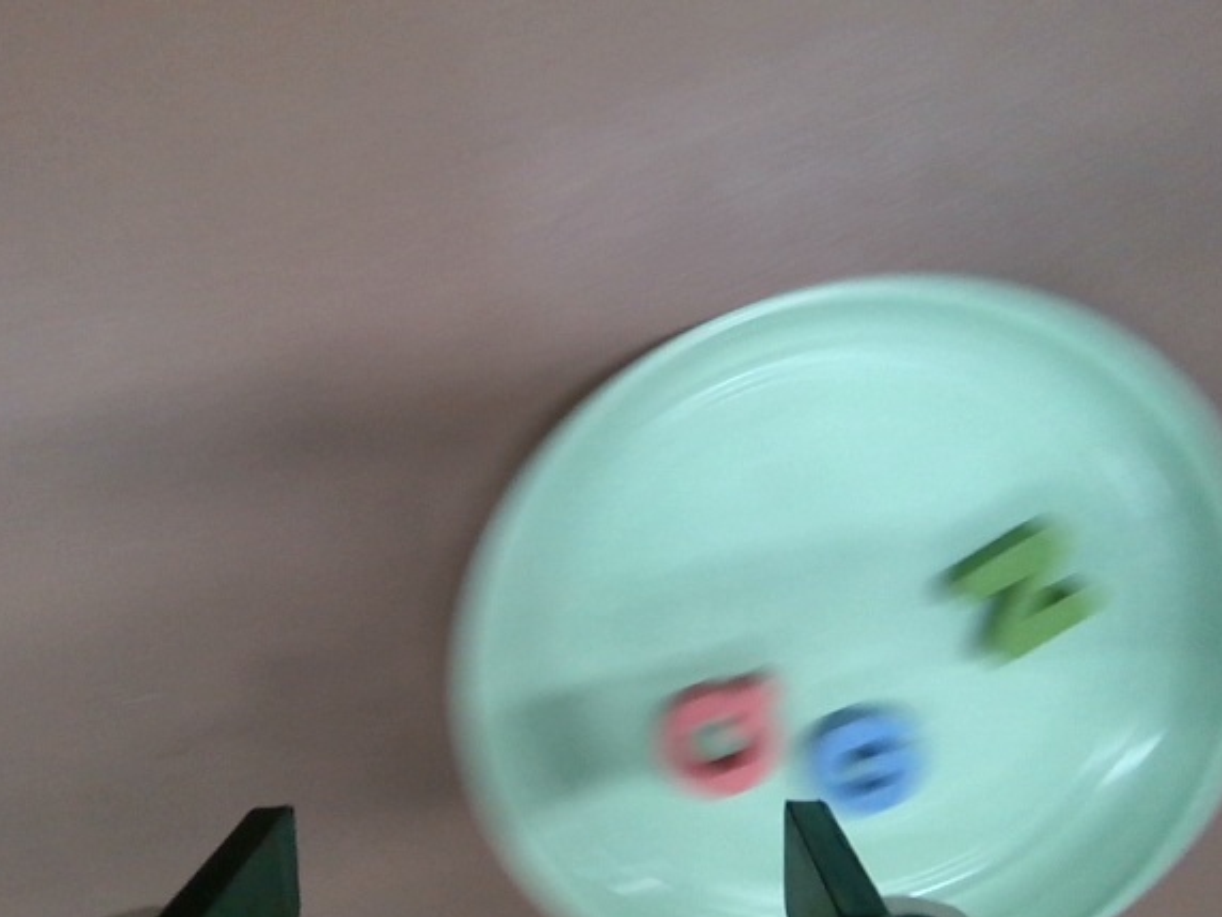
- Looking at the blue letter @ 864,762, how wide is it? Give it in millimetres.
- Somewhere near 32 mm.
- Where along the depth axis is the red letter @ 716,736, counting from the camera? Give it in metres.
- I'd estimate 0.23 m.
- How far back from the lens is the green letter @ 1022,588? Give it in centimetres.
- Around 22 cm.
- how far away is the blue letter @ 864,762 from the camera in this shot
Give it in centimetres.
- It's roughly 23 cm from the lens.
